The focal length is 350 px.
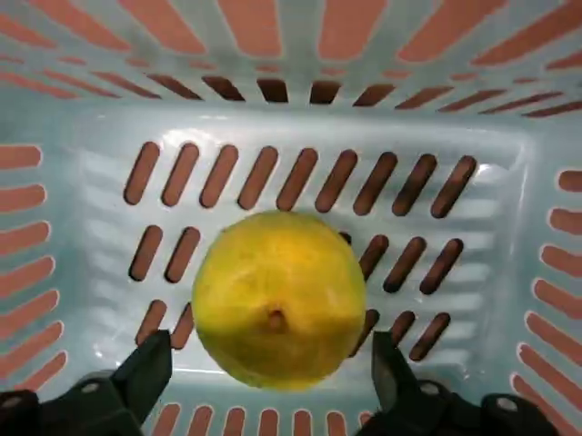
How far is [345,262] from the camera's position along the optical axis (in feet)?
0.50

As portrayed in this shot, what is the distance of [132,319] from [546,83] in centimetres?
23.5

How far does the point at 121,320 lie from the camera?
220mm

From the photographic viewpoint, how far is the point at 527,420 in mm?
84

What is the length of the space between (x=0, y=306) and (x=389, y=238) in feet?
0.65

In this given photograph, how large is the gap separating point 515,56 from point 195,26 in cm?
7.6

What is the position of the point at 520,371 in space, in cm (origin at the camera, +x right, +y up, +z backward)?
(12.7, -8.3, -19.5)

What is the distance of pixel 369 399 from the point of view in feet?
0.71

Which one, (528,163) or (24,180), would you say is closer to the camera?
(24,180)

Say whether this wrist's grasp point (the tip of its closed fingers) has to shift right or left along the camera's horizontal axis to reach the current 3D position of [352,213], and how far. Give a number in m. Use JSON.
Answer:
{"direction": "right", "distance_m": 0.042}

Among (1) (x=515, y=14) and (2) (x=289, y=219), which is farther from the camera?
(2) (x=289, y=219)

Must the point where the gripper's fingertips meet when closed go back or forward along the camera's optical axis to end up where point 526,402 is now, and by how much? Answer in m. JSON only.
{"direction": "back", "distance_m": 0.066}

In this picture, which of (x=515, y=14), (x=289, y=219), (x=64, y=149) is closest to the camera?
(x=515, y=14)

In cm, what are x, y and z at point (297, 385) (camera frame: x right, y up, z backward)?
(0.2, -7.1, -15.3)

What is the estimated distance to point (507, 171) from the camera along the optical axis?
193mm

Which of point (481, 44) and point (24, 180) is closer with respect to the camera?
point (481, 44)

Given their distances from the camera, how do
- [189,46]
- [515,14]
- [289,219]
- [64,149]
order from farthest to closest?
[64,149] → [289,219] → [189,46] → [515,14]

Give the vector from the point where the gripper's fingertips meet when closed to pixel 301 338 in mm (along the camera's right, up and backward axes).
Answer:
(12, 4, 13)

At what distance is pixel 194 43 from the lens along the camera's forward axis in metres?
0.09

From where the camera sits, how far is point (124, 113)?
187mm

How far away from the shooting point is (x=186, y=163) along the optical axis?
0.644 ft

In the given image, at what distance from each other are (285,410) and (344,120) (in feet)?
0.56

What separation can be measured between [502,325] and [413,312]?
2.00 inches

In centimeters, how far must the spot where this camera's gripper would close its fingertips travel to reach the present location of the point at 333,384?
9.1

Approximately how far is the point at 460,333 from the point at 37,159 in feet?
0.84

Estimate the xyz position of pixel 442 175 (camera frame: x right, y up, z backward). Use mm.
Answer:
(83, 26, -195)

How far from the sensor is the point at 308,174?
0.20 m
